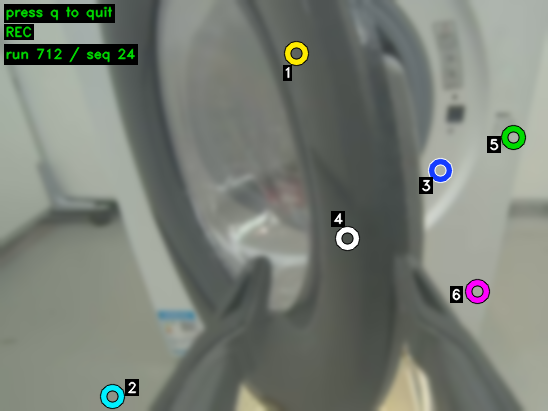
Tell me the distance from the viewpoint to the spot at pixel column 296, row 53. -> about 111 mm
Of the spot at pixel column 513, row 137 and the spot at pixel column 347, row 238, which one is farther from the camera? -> the spot at pixel column 513, row 137
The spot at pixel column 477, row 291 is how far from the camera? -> about 512 mm
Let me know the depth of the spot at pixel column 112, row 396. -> about 540 mm
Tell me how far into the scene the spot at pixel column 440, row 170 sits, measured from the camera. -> about 450 mm
